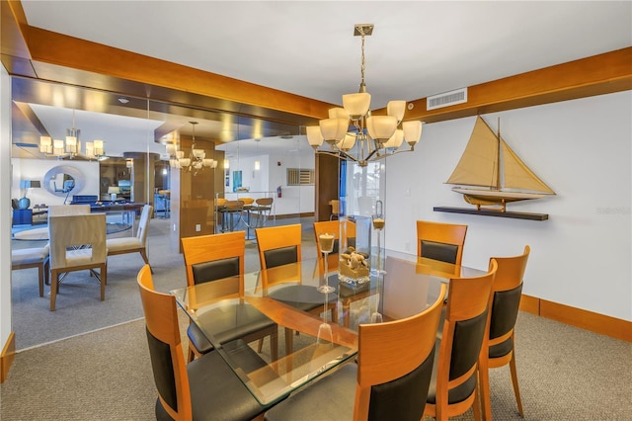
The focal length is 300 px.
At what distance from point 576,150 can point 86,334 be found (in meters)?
5.01

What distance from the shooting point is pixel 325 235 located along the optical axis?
213 centimetres

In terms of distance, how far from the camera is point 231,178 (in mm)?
4426

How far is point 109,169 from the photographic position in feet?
11.4

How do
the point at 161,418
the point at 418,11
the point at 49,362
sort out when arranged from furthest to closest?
1. the point at 49,362
2. the point at 418,11
3. the point at 161,418

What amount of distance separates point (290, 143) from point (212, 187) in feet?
4.94

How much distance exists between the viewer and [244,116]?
380 cm

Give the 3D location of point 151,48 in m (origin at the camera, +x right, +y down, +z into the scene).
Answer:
(-1.38, -1.36, 2.54)

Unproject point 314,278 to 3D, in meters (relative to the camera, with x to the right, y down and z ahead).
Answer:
(-0.01, 0.54, 2.42)

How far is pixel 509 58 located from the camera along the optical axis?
8.73 ft

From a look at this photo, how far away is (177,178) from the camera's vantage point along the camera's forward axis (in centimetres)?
510

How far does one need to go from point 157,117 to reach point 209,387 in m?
3.73

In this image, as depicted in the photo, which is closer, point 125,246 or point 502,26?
point 502,26

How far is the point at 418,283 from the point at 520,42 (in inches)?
80.6

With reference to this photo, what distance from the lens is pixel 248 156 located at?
4695 millimetres

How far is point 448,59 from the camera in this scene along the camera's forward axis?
267cm

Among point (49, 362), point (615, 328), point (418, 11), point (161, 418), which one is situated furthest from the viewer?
point (615, 328)

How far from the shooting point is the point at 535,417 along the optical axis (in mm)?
1811

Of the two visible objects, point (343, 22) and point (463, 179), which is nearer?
point (343, 22)

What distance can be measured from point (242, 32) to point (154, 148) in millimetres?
4893

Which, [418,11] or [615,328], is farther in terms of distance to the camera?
[615,328]

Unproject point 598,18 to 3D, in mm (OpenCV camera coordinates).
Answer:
(1906, -1294, 2027)

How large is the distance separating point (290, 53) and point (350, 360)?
2385 millimetres
